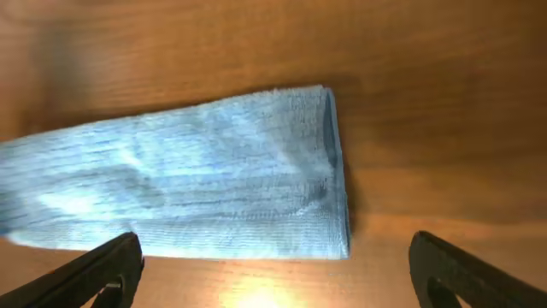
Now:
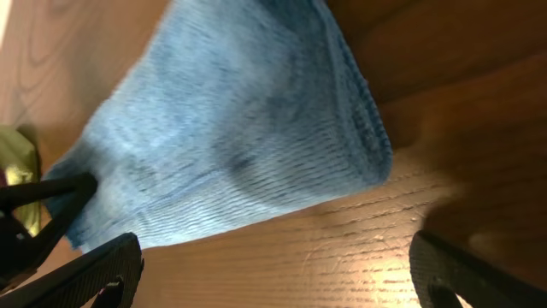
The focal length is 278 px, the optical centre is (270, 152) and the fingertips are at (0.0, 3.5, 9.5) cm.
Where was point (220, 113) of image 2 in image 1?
[253, 178]
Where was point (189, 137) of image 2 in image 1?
[213, 181]
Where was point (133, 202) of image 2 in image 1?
[125, 212]
